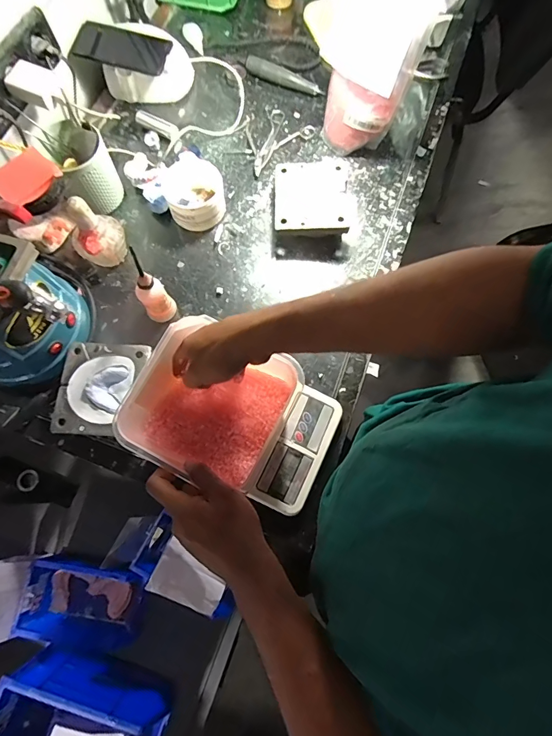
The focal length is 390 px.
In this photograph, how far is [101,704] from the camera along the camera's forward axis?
0.524 m

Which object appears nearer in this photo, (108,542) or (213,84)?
(108,542)

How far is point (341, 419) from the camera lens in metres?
0.547

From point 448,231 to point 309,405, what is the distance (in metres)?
1.333

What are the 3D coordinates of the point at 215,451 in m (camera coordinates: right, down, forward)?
(-0.072, 0.100, 0.470)

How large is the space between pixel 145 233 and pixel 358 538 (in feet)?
1.944

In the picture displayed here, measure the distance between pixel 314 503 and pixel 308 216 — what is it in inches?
16.59

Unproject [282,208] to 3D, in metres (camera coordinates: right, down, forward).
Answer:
(0.010, -0.249, 0.615)

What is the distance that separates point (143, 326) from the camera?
63.1 cm

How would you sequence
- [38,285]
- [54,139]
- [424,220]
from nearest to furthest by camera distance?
1. [38,285]
2. [54,139]
3. [424,220]

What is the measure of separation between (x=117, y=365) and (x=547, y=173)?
5.897ft

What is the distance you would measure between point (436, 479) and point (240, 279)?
473mm

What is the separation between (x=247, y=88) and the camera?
0.756 m

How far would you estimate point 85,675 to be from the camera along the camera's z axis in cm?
57.9

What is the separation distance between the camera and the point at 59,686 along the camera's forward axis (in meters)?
0.530

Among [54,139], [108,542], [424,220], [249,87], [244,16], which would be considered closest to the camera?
[54,139]

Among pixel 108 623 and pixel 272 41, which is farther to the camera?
pixel 272 41

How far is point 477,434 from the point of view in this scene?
9.30 inches

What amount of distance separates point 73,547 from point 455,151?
1539mm

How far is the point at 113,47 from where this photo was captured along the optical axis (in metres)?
0.686

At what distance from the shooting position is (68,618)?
0.621 metres

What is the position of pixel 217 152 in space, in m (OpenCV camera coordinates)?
(-0.106, -0.389, 0.711)

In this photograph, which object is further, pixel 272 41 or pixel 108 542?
pixel 272 41
